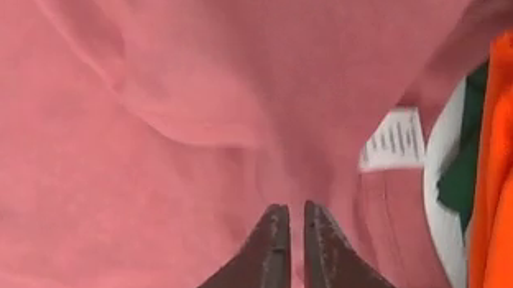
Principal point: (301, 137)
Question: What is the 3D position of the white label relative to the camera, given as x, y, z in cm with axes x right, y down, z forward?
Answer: (4.2, 0.3, 28.6)

